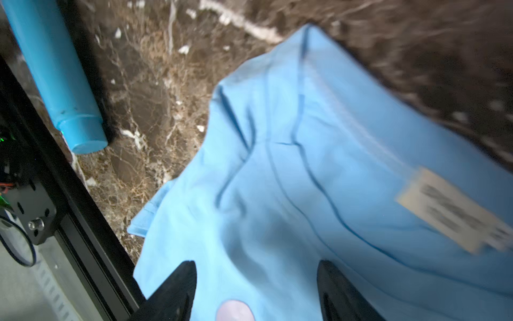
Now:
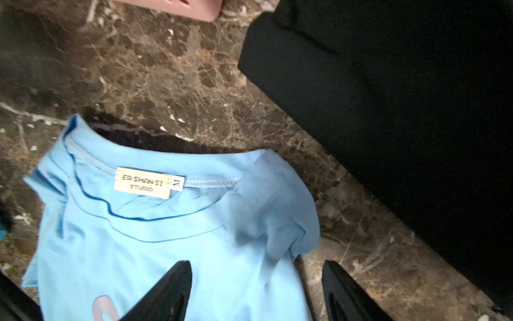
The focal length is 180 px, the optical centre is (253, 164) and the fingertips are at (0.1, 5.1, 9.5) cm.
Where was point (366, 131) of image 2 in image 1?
out of view
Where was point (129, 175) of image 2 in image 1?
[437, 190]
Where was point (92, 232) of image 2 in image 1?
[268, 222]
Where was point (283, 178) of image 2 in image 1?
out of view
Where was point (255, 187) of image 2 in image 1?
out of view
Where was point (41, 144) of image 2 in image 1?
[199, 48]
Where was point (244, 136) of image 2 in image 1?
out of view
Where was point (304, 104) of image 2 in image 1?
out of view
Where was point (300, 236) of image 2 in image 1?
out of view
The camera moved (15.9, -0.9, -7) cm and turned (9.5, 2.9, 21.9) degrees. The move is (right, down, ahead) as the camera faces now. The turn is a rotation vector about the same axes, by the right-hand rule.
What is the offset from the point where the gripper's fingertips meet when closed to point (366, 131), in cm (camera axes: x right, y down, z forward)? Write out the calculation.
Match in image 1: out of view, so can't triangulate
Estimated depth ≈ 11.2 cm
Right of the camera ≈ 7.1 cm
Down from the camera ≈ -1.9 cm
Offset = (right, down, depth) − fingertips = (7.1, -1.9, 11.2) − (0.1, 5.1, 9.5) = (7.0, -7.0, 1.7) cm
Between the fingers? no
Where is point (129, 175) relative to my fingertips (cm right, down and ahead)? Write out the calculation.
Match in image 1: (437, 190)
Lens distortion: small
With the camera's turn undone = (437, 190) rotated by (-9.5, -2.9, -21.9) degrees = (422, 152)
Disparity in x = 422 − 129 = 293 px
Pixels from centre = 422 − 253 = 169 px
Depth = (focal length × move right − pixels from centre × move ahead) / disparity = (180 × 15.9 − 169 × (-7)) / 293 = (2862 − (-1183)) / 293 = 4045 / 293 = 13.8 cm
Right of the camera = (x − centre x) × depth / focal length = (129 − 253) × 13.8 / 180 = -9.5 cm
Down from the camera = (y − centre y) × depth / focal length = (175 − 164) × 13.8 / 180 = 0.8 cm
Offset = (right, down, depth) − fingertips = (-9.5, 0.8, 13.8) − (0.1, 5.1, 9.5) = (-9.6, -4.3, 4.3) cm
Between the fingers? no
